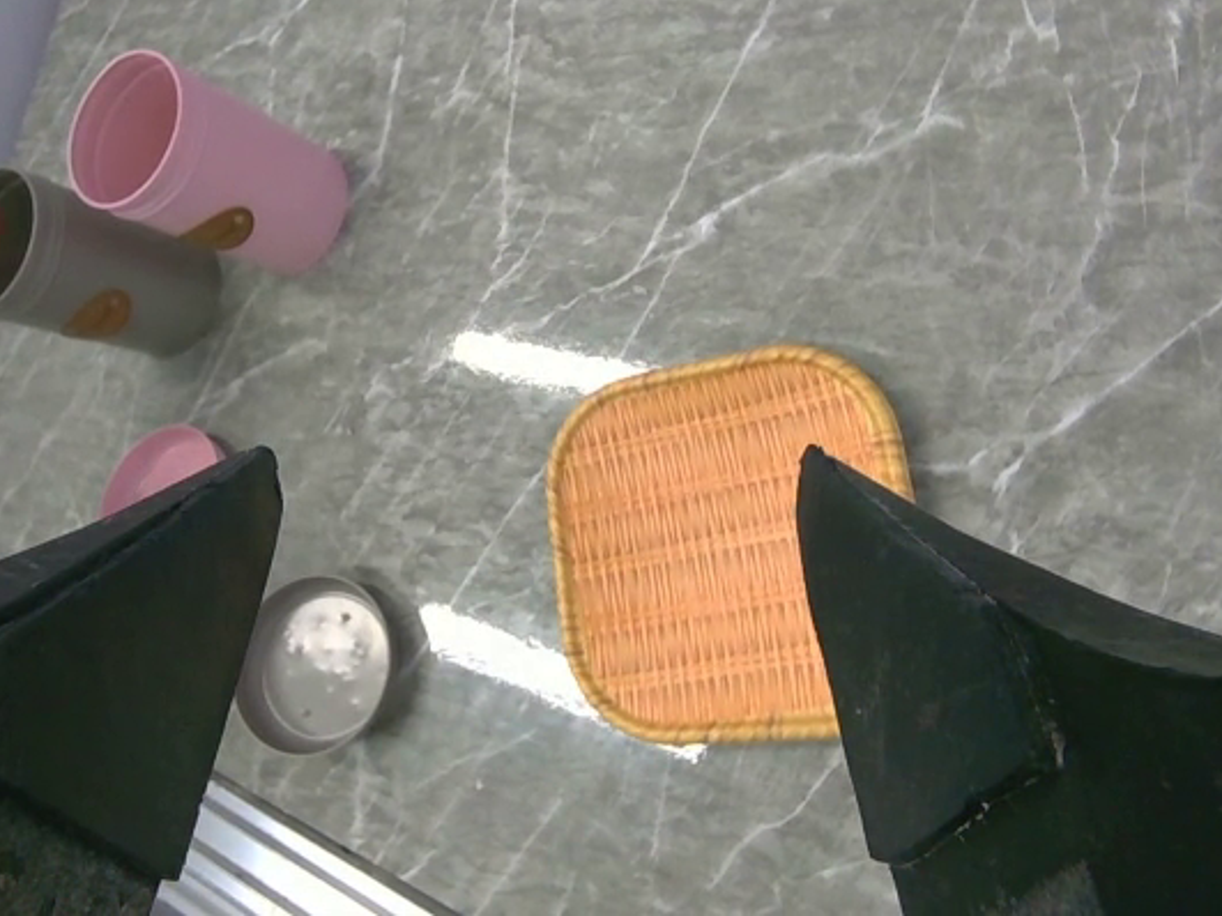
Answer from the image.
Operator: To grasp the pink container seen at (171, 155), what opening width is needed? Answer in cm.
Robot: roughly 9.7 cm
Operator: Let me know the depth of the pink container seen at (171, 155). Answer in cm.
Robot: Estimated at 54.3 cm.
